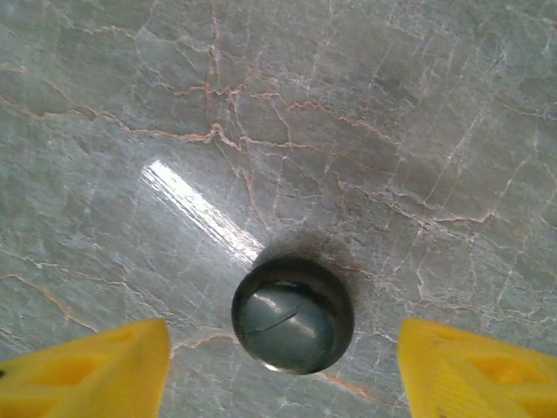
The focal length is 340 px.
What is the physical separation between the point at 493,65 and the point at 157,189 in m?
0.13

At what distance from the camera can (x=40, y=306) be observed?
182mm

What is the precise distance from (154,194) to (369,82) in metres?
0.10

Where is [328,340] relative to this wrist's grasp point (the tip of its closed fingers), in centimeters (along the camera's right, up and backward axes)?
(1.7, -1.5, -3.3)

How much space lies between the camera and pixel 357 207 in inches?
5.13

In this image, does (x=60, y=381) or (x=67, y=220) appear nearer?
(x=60, y=381)

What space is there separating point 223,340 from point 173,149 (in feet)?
0.30

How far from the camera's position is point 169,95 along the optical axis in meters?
0.13

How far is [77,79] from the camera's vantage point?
0.458 feet

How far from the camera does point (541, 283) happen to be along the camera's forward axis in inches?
4.88

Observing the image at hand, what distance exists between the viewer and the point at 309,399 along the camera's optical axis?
6.36 inches

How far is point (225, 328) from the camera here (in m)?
0.16

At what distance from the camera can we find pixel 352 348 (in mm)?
149

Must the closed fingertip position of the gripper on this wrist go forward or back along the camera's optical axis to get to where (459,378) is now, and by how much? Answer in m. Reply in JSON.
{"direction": "back", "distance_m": 0.031}

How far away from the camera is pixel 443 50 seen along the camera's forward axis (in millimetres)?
110

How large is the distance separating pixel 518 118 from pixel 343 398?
13.6 cm

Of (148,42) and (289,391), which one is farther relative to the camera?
(289,391)

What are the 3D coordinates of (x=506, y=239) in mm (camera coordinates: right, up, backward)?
(81, -12, -122)

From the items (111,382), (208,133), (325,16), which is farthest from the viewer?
(208,133)

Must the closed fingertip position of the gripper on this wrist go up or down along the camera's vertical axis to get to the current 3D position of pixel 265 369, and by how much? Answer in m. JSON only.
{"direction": "down", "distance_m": 0.043}

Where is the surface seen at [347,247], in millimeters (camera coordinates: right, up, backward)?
(26, -17, -136)

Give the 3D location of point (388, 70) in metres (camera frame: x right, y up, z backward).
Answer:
(0.036, 0.046, -0.115)

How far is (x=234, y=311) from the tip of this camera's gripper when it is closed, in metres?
0.05

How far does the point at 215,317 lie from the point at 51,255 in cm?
9.0

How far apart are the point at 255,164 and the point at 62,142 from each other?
0.09m

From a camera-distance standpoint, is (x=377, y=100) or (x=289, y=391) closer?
(x=377, y=100)

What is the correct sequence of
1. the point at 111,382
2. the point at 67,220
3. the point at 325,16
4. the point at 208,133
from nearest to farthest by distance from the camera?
the point at 111,382 < the point at 325,16 < the point at 208,133 < the point at 67,220
